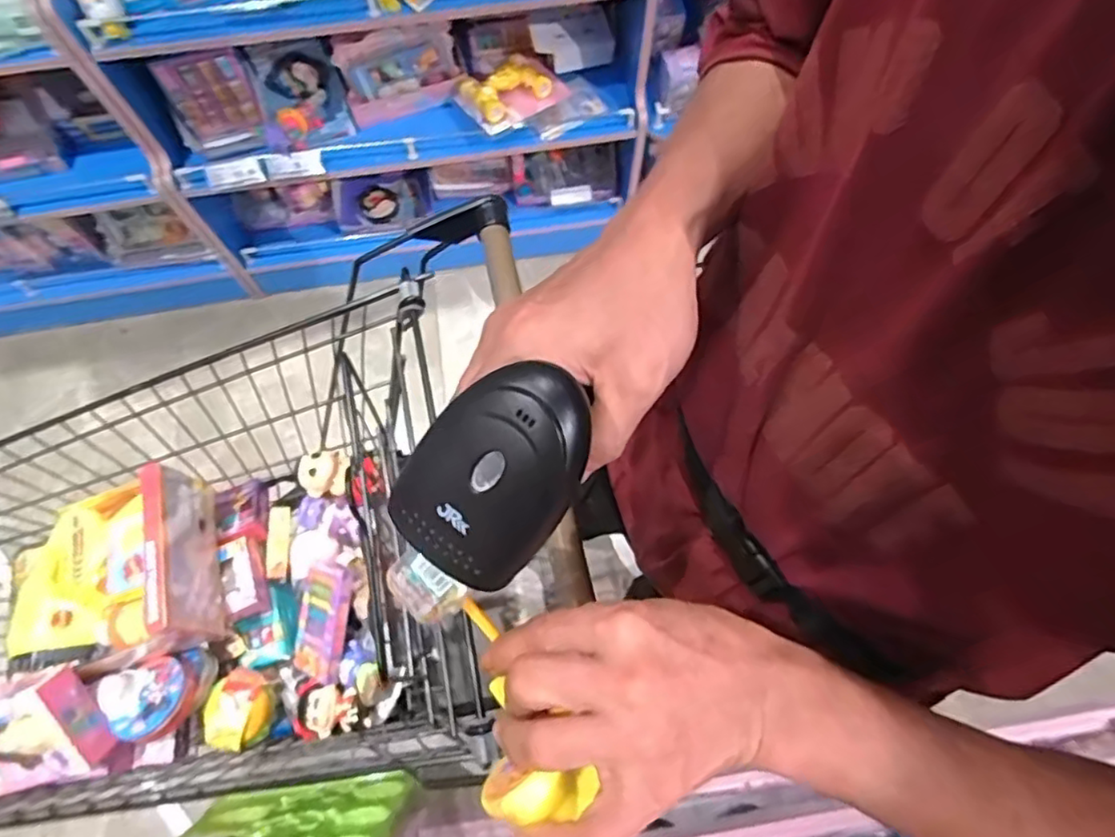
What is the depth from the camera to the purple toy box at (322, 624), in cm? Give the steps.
Opposite edges: (331, 563), (313, 679)
True size across the view ≈ 15.3 cm
Apparent size = √((331 − 313)² + (679 − 563)²) = 117 px
Focal length ≈ 640 px
Distance = focal length × true size / apparent size = 640 × 15.3 / 117 = 83.7 cm
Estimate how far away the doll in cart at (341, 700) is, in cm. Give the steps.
Opposite edges: (293, 720), (403, 688)
True size across the view ≈ 14.4 cm
Apparent size = √((403 − 293)² + (720 − 688)²) = 115 px
Distance = focal length × true size / apparent size = 640 × 14.4 / 115 = 80.1 cm
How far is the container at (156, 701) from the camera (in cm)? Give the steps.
Opposite edges: (100, 709), (218, 667)
True size across the view ≈ 15.1 cm
Apparent size = √((218 − 100)² + (709 − 667)²) = 125 px
Distance = focal length × true size / apparent size = 640 × 15.1 / 125 = 77.3 cm
